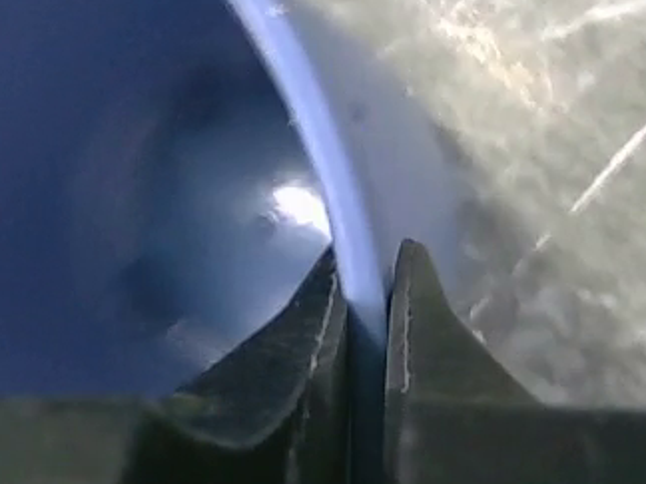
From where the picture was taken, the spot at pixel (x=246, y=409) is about 3.0 inches away.
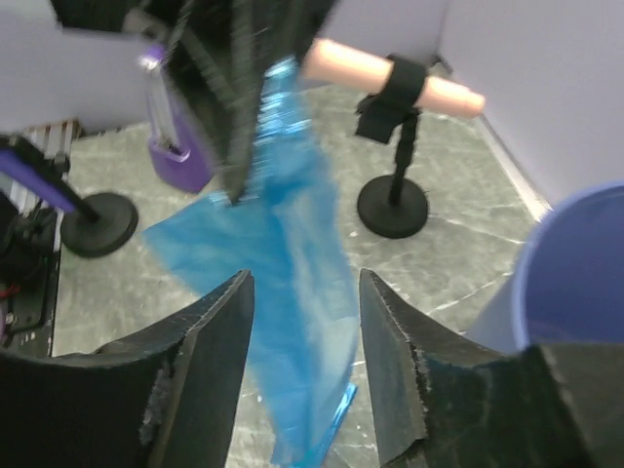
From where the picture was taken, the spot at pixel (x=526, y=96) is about 23.3 inches away.
